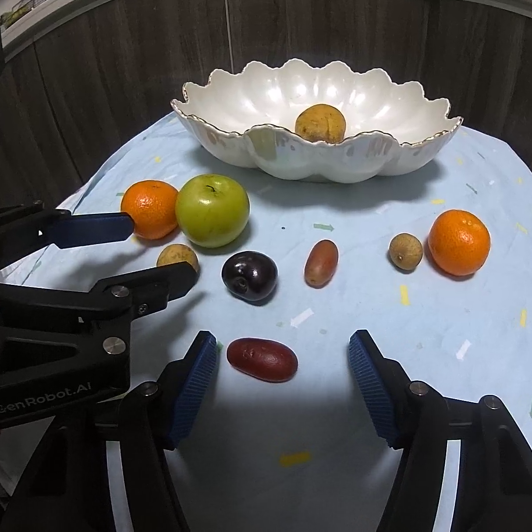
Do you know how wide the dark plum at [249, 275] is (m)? 0.029 meters
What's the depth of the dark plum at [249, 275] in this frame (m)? 0.136 meters
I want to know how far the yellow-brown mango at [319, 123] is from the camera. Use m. 0.218 meters
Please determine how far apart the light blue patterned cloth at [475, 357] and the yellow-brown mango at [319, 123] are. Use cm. 21.9 centimeters
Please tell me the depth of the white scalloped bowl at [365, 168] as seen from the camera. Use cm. 16.2 centimeters
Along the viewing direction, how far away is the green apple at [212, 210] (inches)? 5.8 inches
